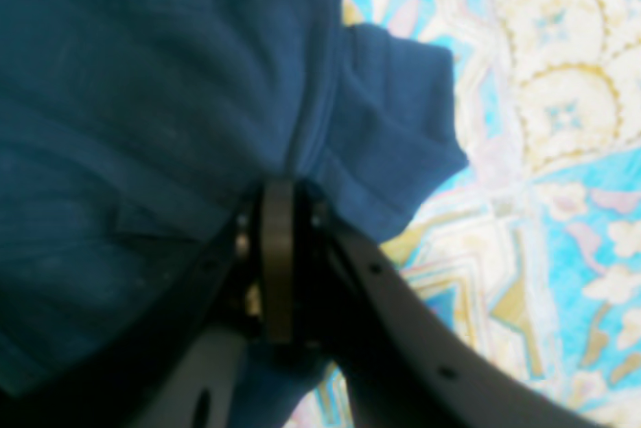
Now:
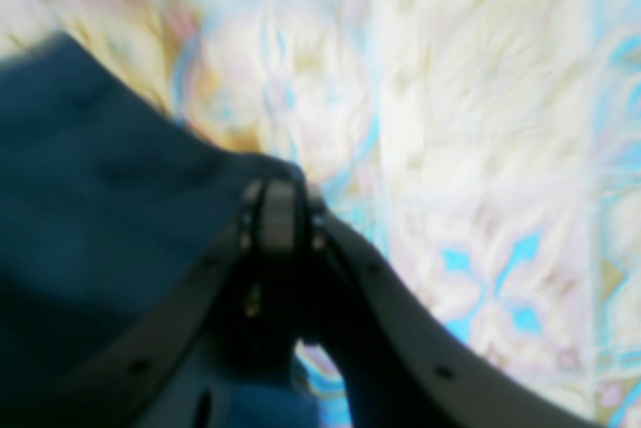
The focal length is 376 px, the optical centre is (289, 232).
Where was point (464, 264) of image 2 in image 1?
out of view
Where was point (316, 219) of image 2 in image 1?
on the gripper
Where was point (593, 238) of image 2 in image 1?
out of view
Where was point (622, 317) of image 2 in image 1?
out of view
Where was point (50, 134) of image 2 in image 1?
out of view
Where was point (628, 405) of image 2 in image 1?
out of view
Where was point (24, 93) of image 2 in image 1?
out of view
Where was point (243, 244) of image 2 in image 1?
on the gripper
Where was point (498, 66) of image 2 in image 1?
out of view
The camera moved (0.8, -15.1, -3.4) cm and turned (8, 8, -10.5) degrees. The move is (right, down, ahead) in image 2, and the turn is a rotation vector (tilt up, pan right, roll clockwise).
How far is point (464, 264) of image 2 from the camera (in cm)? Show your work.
Same point in image 1: out of view, so can't triangulate
Depth by eye ≈ 16.9 cm
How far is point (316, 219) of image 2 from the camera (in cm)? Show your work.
Same point in image 1: it moves with the camera, so can't triangulate
Depth by eye ≈ 9.9 cm
